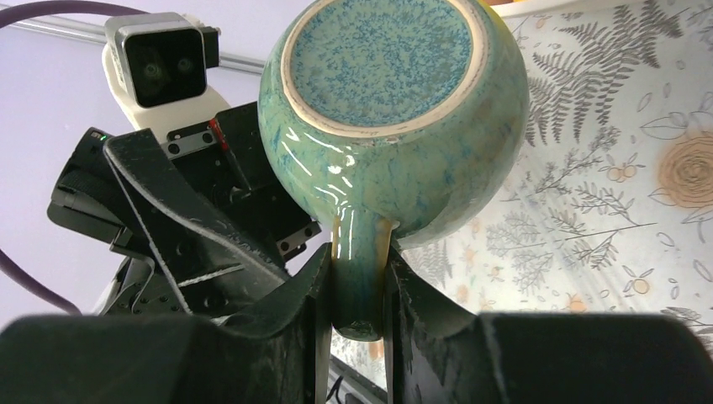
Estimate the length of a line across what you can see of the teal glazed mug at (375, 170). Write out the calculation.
Actual size: about 8.6 cm
Endpoints: (273, 170), (509, 170)
Size in the image = 509 - 273 = 236 px
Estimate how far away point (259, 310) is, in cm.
8.0
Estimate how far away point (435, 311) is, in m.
0.078
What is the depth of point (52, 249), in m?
0.763
